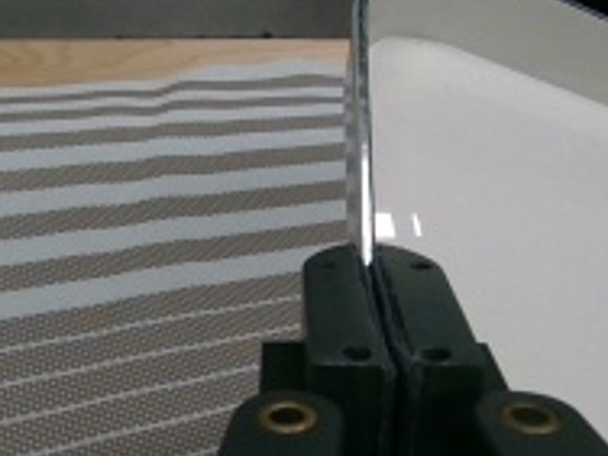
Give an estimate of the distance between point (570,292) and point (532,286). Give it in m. About 0.012 metres.
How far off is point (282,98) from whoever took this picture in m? About 0.360 metres.
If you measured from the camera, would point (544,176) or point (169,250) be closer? Point (544,176).
